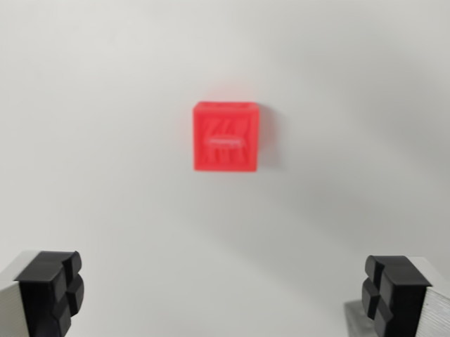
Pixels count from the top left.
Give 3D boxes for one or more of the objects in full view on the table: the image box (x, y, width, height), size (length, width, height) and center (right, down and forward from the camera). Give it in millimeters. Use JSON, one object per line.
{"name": "red cube block", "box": [193, 102, 66, 69], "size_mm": [54, 52, 54], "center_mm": [1, -32, 318]}

